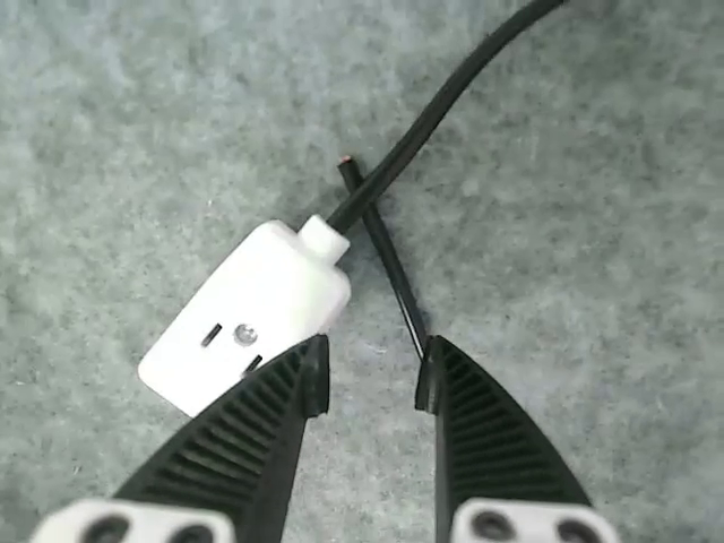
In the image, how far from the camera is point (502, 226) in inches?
5.25

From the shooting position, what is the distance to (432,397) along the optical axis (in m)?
0.109

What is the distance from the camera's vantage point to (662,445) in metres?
0.139

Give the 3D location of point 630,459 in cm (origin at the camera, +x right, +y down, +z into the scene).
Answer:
(7.5, 5.3, 14.1)

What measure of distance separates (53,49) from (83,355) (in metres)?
0.094

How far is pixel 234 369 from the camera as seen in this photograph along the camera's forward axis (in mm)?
139

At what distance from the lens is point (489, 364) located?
0.473 feet

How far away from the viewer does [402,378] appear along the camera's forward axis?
15.0 cm

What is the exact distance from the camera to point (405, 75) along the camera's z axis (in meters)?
0.128

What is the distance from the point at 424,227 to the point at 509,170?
0.026m

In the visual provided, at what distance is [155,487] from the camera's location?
8.1 centimetres

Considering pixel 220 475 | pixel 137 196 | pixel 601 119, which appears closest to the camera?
pixel 220 475

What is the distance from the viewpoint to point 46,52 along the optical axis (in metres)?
0.151

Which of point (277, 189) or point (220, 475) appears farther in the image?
point (277, 189)

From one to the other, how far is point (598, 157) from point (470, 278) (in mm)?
43

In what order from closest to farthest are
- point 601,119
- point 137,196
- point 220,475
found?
point 220,475, point 601,119, point 137,196

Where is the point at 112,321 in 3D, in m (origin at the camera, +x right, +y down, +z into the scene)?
(-0.078, 0.018, 0.165)

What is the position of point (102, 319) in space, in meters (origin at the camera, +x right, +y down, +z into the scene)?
(-0.081, 0.017, 0.165)

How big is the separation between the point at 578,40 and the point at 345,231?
7.2cm

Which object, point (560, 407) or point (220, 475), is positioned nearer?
point (220, 475)
